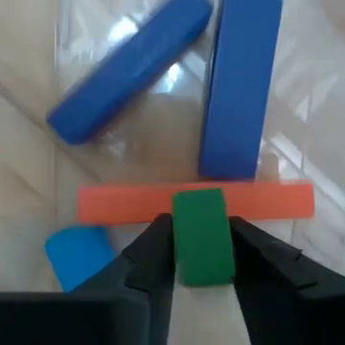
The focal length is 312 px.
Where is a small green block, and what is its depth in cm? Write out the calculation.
Pixel: (202, 235)
Endpoints: (199, 190), (206, 286)
Size in the image = sqrt((206 - 199)^2 + (286 - 190)^2) = 96 px
True size: about 2.5 cm
Distance = focal length * true size / size in the image = 312 * 2.5 / 96 = 8.1 cm
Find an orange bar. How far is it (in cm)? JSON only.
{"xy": [269, 201], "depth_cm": 12.2}
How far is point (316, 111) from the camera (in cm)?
14.9
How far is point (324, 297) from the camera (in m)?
0.054
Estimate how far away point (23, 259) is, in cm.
15.5
